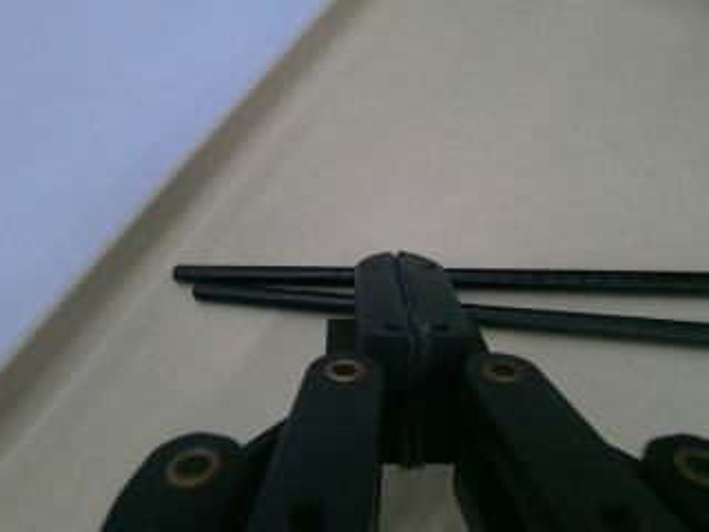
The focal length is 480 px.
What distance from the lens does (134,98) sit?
0.501ft

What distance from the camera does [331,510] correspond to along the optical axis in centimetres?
4.5

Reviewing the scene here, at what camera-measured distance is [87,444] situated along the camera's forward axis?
0.345ft

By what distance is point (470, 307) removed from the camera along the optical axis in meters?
0.102

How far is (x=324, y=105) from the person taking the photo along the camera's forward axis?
14.3 centimetres

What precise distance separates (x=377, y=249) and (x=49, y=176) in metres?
0.101

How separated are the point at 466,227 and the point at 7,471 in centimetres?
11.9

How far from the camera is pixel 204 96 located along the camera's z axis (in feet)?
0.495

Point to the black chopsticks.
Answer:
(608,282)

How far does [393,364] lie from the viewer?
0.072 metres

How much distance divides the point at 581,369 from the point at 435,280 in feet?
0.146

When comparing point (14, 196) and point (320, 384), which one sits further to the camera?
point (14, 196)

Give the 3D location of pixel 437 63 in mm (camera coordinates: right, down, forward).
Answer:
(25, -62, 147)

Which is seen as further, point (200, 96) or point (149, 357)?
point (200, 96)

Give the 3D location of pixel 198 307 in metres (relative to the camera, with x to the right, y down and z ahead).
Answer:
(-0.038, 0.010, 0.118)

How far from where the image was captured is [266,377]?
109 mm

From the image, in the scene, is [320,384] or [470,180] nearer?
[320,384]
